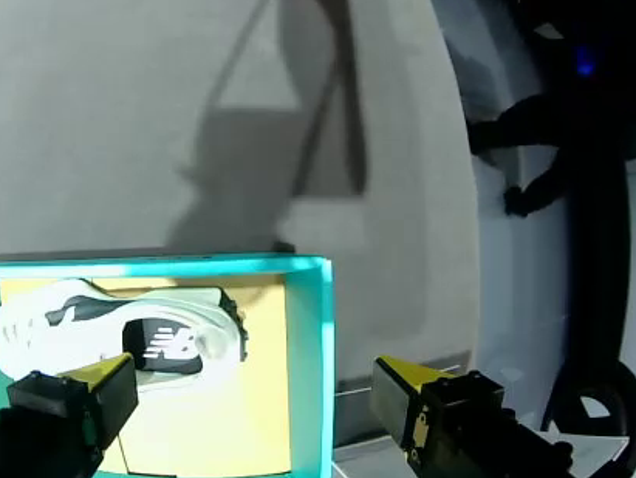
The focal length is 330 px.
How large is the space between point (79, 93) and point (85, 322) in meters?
0.278

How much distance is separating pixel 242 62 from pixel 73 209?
0.862ft

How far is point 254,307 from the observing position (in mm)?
341

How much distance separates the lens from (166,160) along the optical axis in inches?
12.64

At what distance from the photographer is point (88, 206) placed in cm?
29.5

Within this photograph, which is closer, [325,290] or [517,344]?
[325,290]

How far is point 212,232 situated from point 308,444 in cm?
23.7

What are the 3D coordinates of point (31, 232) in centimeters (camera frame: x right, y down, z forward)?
(-32.7, -0.9, 27.1)

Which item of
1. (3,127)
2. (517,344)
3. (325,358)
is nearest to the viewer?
(325,358)

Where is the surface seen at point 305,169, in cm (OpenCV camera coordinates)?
(-1.3, -7.9, 36.5)

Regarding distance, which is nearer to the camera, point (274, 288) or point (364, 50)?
point (274, 288)

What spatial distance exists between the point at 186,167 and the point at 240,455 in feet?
1.139

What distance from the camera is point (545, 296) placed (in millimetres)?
1571

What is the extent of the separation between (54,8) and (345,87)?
0.448 metres

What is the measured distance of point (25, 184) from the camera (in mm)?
269

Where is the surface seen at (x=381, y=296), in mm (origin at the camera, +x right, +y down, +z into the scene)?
(78, 68, 388)

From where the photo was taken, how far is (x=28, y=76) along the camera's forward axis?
0.864 feet

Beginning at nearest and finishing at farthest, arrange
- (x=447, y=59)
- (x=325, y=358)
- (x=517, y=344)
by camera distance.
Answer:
1. (x=325, y=358)
2. (x=447, y=59)
3. (x=517, y=344)

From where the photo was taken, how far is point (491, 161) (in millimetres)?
1450

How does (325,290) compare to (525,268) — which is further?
(525,268)

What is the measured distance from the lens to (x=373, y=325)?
38.5 cm

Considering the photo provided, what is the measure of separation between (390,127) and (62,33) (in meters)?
0.469

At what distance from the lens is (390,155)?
0.396m
